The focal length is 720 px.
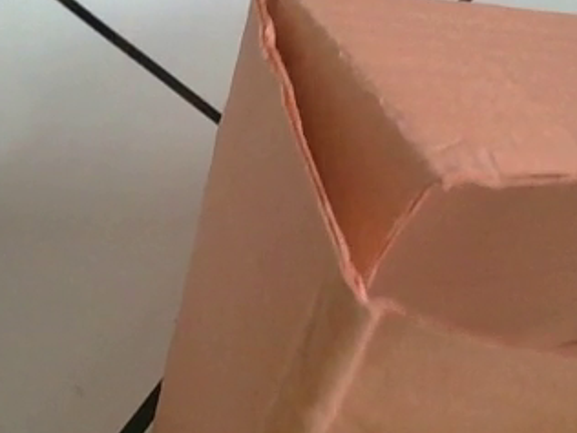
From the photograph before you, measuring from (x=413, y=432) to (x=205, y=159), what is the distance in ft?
0.406

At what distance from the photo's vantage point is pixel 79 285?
0.528 feet

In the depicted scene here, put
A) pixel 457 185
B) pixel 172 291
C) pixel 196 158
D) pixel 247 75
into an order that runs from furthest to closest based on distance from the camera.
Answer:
pixel 196 158
pixel 172 291
pixel 247 75
pixel 457 185

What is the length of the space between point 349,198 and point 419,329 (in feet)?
0.045

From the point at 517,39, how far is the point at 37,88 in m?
0.131

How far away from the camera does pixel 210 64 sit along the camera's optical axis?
20.5 centimetres

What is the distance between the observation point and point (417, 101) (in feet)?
0.217

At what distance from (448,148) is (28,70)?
147 millimetres

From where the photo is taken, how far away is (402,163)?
6.1cm

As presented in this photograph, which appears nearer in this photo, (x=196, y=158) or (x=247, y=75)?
(x=247, y=75)

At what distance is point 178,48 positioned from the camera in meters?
0.204

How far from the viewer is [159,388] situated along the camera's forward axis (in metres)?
0.156

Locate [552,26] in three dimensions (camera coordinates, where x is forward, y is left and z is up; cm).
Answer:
(8.8, -3.2, 2.3)

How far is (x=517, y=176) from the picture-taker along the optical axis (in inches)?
2.38

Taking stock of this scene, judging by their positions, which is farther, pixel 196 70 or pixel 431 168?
pixel 196 70

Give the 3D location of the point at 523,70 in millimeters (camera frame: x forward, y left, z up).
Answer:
(77, -25, 16)

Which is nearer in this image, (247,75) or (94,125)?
(247,75)

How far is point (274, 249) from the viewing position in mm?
78

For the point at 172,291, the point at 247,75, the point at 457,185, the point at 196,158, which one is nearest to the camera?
the point at 457,185

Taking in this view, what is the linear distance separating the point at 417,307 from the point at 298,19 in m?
0.032

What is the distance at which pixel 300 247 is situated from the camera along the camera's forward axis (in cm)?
7.1

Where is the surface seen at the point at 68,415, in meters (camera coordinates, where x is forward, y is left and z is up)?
(0.146, 0.044, -0.040)
